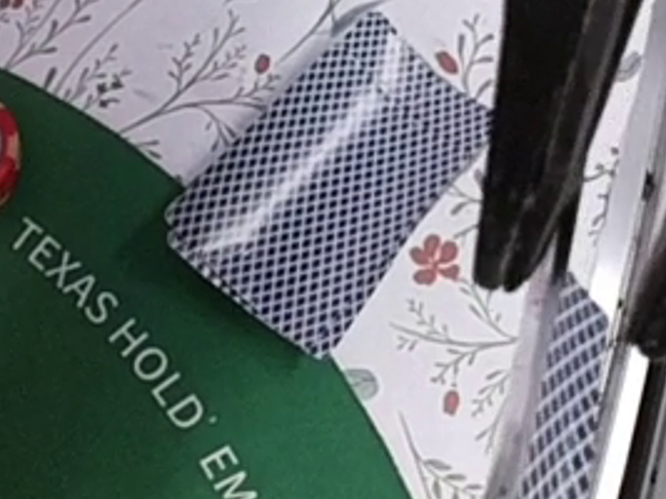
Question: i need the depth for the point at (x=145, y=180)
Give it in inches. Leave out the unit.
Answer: 11.0

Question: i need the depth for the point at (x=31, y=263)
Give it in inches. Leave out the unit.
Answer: 10.4

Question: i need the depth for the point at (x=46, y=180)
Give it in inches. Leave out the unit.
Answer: 10.8

